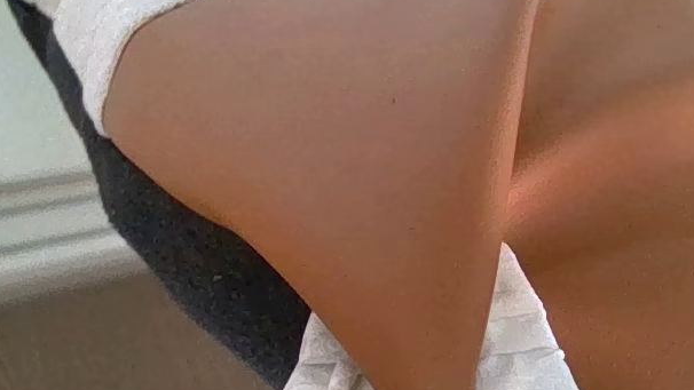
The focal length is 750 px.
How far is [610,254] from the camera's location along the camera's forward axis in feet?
0.497

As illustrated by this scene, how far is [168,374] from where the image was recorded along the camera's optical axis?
84.0cm

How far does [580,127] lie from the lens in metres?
0.153

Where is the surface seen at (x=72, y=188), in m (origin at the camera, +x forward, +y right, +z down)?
(0.821, -0.302, -0.005)

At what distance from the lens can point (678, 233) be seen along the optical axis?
0.154m

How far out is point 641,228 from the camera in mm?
154

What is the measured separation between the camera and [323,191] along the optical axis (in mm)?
124

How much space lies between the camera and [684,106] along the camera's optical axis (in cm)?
16.0

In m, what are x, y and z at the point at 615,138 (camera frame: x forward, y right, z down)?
(0.155, 0.054, -0.011)

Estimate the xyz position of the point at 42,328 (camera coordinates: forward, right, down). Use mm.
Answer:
(772, -322, 142)

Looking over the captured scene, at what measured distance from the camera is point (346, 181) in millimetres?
124

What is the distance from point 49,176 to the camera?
0.816 metres
